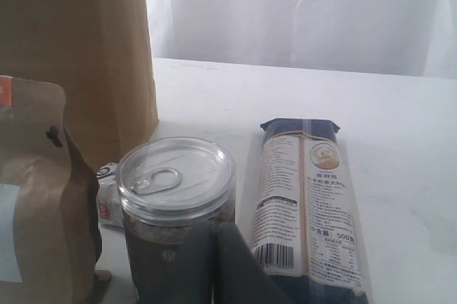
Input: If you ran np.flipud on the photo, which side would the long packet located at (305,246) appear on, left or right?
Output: Right.
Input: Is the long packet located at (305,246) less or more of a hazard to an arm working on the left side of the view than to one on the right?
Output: Less.
